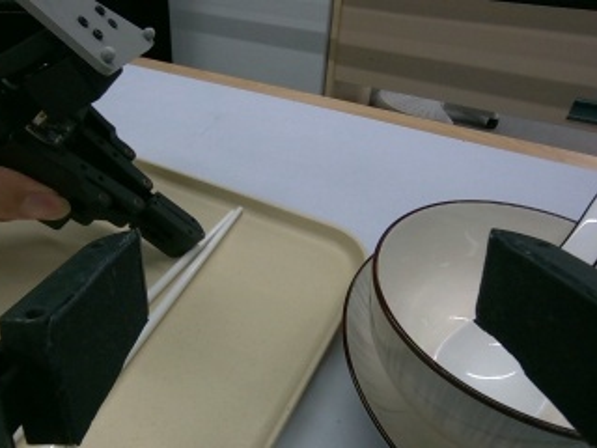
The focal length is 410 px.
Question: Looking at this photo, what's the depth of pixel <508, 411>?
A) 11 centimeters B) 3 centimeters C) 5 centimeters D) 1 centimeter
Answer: A) 11 centimeters

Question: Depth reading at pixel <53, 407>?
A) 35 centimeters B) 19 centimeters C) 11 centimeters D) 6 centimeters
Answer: D) 6 centimeters

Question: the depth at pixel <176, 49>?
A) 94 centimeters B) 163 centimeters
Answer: B) 163 centimeters

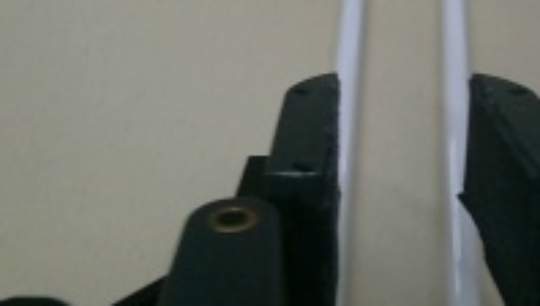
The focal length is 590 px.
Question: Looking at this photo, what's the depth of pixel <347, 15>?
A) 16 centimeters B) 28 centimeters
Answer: A) 16 centimeters

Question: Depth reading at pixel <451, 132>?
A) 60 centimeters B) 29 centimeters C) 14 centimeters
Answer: C) 14 centimeters

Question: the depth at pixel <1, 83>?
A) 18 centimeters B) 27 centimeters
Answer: A) 18 centimeters

